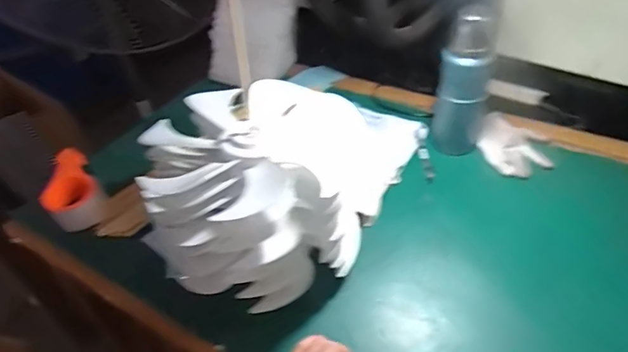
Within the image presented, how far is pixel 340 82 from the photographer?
102.2 centimetres

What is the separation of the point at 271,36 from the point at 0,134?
661 millimetres

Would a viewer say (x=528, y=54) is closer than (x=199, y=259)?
No

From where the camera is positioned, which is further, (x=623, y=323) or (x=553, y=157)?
(x=553, y=157)

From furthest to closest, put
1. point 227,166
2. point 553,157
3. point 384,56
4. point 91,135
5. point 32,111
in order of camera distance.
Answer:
1. point 384,56
2. point 91,135
3. point 32,111
4. point 553,157
5. point 227,166

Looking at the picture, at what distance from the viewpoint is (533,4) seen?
0.77 metres

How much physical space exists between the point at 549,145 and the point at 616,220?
0.17m

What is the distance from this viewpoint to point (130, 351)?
0.96 m

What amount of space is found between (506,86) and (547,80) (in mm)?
74

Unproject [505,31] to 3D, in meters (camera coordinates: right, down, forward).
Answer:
(0.343, -0.259, 0.806)

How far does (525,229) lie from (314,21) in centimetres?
71.6

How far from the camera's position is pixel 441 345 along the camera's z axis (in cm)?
56.6

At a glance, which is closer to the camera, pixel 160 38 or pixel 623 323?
pixel 623 323

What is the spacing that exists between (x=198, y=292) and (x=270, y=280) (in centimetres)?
10.8

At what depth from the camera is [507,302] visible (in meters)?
0.62

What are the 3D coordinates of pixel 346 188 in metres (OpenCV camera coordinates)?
(0.048, 0.019, 0.672)

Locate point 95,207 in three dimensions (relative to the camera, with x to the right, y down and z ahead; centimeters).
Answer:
(-35.8, 5.1, 73.7)

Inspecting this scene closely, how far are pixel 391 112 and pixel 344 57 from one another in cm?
42.8

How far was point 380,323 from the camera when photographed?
590 mm

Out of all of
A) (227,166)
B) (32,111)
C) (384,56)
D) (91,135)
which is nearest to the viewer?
(227,166)

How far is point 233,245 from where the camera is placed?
19.48 inches

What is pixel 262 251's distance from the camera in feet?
1.67

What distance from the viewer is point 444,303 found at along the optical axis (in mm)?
612
